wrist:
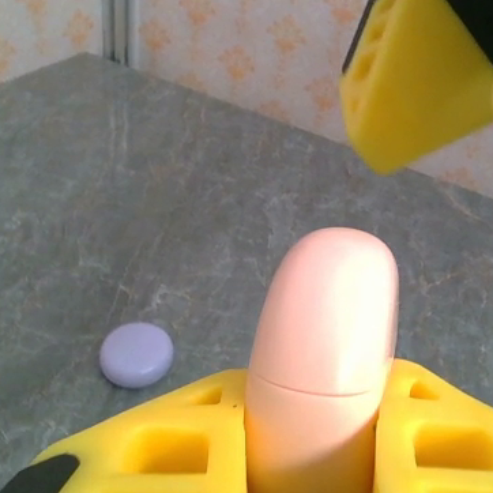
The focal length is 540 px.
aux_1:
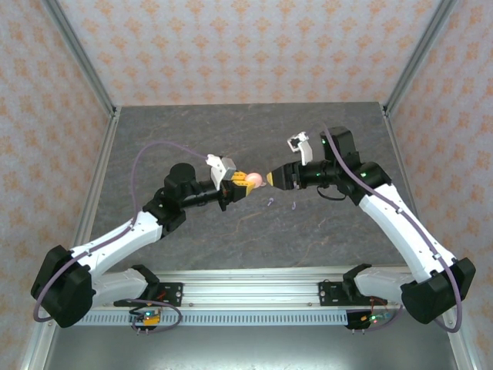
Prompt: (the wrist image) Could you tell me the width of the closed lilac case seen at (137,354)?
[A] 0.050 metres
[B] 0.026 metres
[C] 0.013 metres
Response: A

